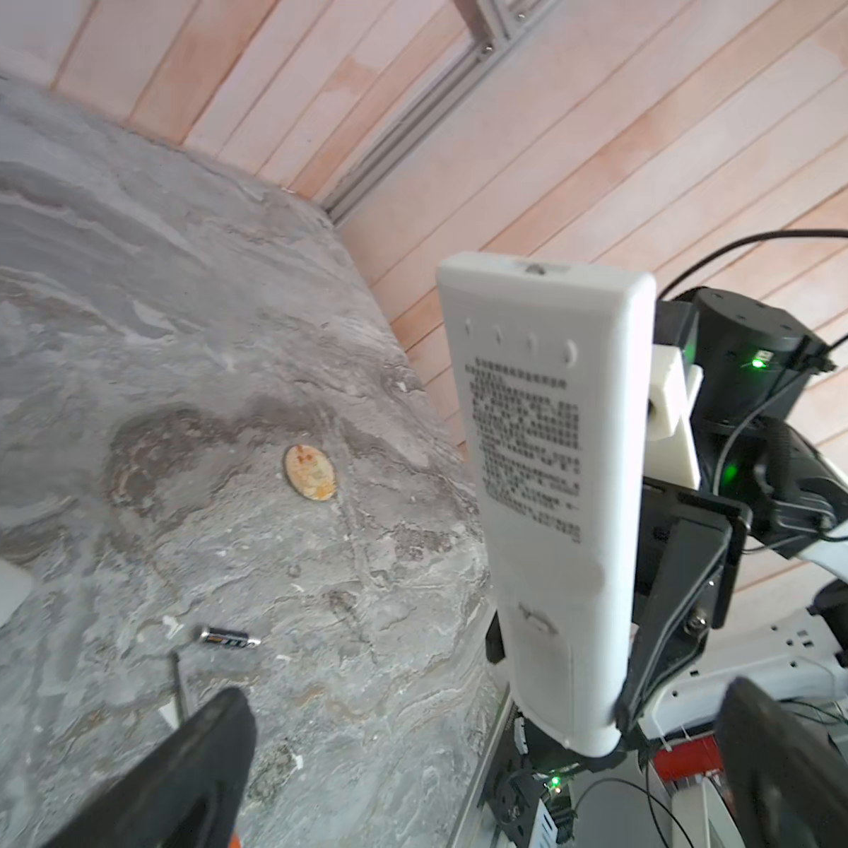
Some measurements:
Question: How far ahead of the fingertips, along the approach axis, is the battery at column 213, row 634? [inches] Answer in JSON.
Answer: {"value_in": 6.5}

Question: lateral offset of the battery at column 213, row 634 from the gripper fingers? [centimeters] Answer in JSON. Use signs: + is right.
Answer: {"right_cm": -17.4}

